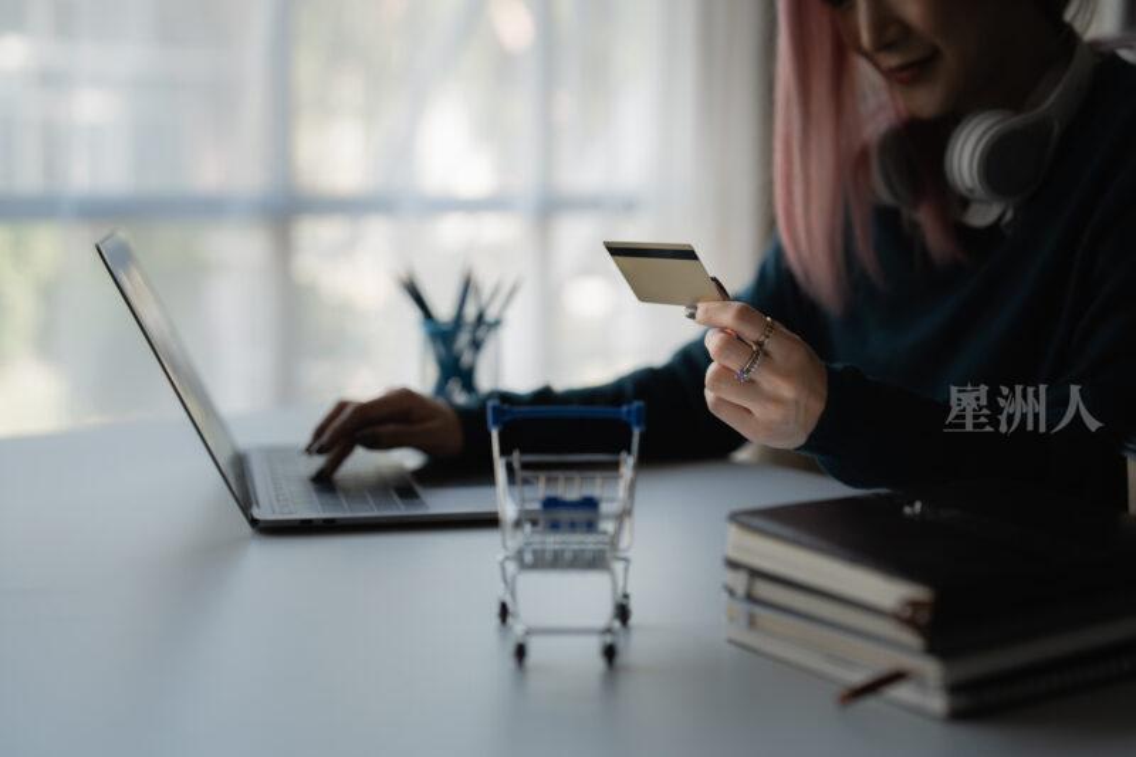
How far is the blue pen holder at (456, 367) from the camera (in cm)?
160.5
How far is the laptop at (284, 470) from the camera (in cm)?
124.1
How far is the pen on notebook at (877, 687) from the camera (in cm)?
73.1
